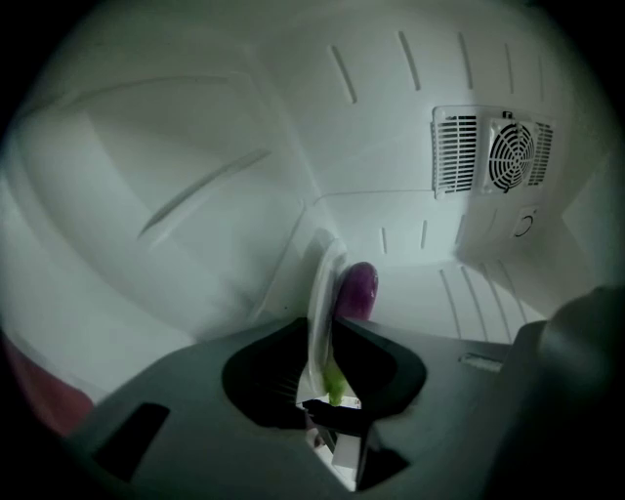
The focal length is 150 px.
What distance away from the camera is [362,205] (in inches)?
7.75

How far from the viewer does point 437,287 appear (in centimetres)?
21.0

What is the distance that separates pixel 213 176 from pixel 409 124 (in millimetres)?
185

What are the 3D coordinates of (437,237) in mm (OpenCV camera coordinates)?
(208, -19, 207)

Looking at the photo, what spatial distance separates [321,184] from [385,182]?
0.081m

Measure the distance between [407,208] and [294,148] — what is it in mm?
169

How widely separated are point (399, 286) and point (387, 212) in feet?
0.443

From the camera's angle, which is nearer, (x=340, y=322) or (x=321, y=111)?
(x=340, y=322)

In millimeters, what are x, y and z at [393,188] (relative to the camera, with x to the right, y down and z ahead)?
(101, -77, 170)

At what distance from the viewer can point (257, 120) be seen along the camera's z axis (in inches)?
4.05

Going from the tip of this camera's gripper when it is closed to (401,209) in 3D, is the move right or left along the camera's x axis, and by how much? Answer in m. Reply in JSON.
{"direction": "right", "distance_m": 0.115}

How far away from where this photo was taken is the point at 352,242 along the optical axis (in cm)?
25.0

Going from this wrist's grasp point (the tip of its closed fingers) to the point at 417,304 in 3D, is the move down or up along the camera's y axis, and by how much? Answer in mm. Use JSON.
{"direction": "down", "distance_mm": 39}

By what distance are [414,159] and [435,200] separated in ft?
0.226

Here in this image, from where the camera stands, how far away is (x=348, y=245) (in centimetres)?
25.6

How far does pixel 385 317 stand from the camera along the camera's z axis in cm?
21.3

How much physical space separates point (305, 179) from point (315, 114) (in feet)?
0.242

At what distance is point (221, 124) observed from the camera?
2.88 inches

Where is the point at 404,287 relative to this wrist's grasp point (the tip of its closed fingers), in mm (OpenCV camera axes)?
(150, 15, 123)

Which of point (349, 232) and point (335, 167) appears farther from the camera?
point (349, 232)

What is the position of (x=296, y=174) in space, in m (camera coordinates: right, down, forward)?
(-0.021, -0.085, 0.156)

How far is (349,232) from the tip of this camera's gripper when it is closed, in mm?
157

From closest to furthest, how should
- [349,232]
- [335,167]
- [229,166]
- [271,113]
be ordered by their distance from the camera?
[229,166] → [271,113] → [335,167] → [349,232]

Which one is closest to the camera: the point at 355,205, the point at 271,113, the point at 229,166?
the point at 229,166

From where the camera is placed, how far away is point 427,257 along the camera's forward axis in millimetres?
242

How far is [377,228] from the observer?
22.1cm

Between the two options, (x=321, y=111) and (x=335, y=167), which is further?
(x=335, y=167)
